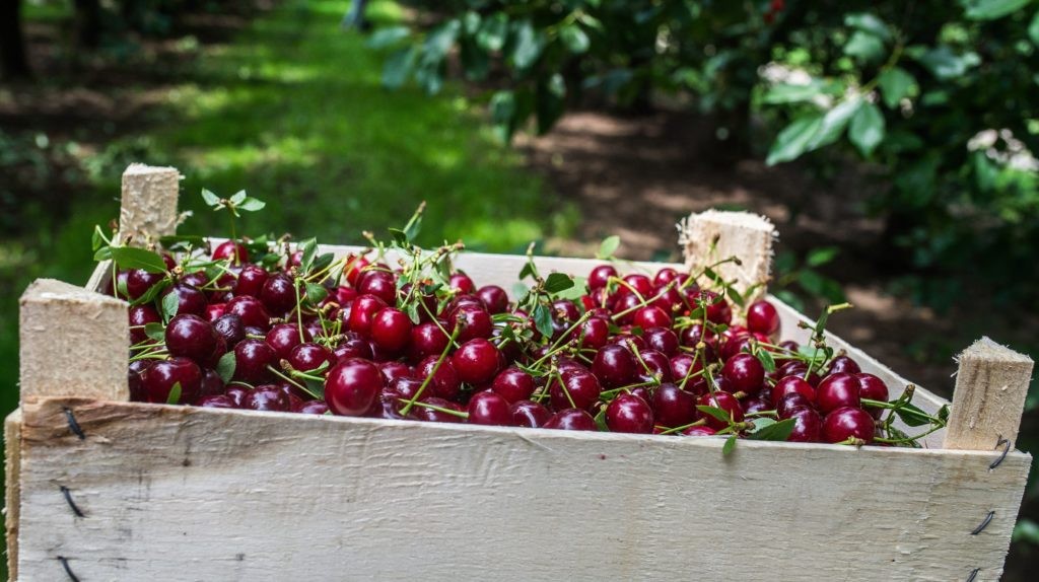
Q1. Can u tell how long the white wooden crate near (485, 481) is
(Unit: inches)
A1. 15.8 inches.

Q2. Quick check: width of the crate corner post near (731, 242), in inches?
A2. 1.5 inches.

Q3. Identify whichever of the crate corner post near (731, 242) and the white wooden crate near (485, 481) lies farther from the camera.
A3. The crate corner post.

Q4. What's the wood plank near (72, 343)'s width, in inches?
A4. 2.0 inches.

